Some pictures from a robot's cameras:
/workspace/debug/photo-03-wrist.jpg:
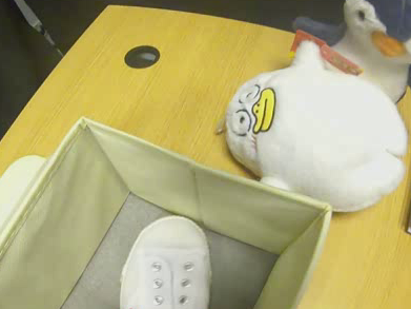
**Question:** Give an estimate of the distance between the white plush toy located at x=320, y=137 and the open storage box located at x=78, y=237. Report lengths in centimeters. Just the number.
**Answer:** 25.4

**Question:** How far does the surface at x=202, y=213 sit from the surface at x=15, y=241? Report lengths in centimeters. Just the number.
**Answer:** 17.9

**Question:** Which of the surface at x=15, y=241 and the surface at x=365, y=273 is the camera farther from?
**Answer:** surface at x=365, y=273

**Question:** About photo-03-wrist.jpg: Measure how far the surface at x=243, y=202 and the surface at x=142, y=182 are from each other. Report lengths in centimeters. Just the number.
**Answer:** 11.8

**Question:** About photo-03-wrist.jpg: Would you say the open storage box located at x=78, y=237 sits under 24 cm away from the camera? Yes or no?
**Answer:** No

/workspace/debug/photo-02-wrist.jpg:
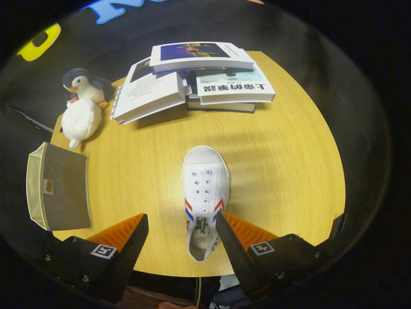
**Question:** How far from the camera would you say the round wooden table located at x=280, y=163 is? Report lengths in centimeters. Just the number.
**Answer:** 27.0

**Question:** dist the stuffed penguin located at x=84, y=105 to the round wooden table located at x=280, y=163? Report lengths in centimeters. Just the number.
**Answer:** 55.3

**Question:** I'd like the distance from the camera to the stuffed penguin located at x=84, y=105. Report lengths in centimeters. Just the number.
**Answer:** 29.2

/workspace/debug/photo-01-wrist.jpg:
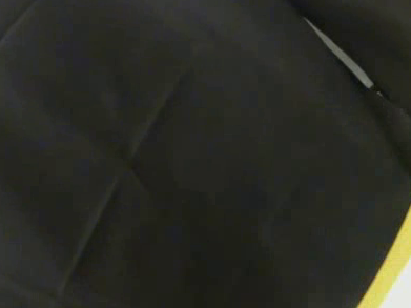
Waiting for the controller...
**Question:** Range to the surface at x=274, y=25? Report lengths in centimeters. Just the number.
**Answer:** 75.9

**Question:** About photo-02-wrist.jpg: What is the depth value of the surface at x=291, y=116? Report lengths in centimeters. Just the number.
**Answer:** 29.4

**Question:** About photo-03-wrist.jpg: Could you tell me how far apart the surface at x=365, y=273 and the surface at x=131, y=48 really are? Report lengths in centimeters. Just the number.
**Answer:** 52.0

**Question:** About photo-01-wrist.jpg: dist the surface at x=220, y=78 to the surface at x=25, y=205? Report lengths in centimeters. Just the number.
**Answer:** 50.6

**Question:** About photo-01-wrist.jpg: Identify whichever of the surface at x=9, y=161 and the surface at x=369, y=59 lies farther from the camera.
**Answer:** surface at x=369, y=59

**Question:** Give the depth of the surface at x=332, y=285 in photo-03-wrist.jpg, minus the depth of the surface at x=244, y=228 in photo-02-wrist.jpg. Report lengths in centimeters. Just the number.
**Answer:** 22.1

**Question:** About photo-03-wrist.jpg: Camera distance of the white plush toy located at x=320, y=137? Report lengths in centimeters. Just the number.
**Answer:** 30.8

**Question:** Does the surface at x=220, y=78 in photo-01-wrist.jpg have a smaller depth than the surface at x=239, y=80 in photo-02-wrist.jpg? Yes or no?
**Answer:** No

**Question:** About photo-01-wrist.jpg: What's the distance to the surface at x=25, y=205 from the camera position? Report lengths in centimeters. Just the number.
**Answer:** 61.3

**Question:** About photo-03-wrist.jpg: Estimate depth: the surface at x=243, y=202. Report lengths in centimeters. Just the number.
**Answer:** 25.4

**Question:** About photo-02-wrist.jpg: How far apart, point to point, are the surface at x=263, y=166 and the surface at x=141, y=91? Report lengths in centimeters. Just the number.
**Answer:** 31.3

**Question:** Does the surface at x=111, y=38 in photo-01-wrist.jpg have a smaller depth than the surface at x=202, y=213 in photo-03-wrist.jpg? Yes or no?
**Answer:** No

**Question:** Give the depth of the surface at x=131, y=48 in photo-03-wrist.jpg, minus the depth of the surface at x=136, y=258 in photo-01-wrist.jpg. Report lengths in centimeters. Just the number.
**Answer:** -11.9

